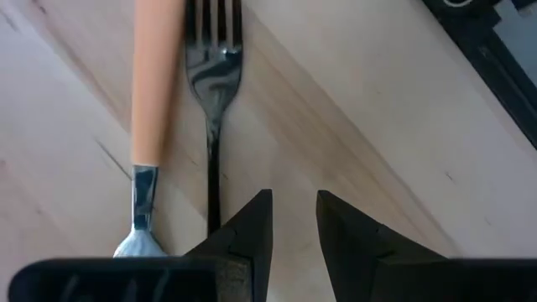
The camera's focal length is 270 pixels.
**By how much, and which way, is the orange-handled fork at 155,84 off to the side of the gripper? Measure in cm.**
5.4 centimeters left

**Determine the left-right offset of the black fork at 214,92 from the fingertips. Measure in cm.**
3.3 centimeters left

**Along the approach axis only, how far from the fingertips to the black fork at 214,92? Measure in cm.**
1.6 centimeters

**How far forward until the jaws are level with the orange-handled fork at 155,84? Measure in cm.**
1.0 centimeters

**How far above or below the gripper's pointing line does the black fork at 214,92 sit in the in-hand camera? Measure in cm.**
4.1 centimeters up

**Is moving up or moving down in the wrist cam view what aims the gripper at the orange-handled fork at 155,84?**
up

